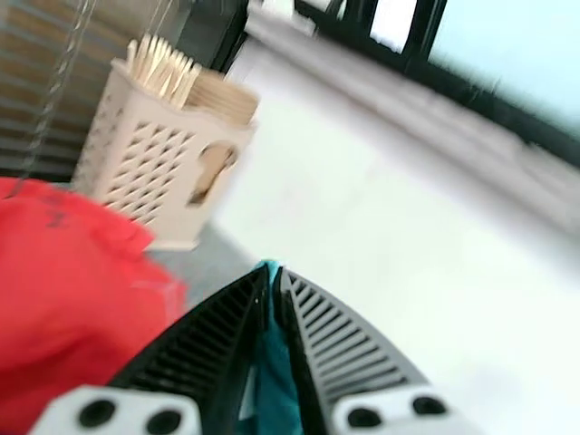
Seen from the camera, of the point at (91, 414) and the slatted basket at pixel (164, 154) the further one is the slatted basket at pixel (164, 154).
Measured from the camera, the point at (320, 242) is 21.1 inches away.
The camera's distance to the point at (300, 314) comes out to 4.2 inches.
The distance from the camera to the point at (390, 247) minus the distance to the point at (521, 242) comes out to 2.6 inches.
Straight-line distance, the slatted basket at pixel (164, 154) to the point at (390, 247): 10.9 inches.
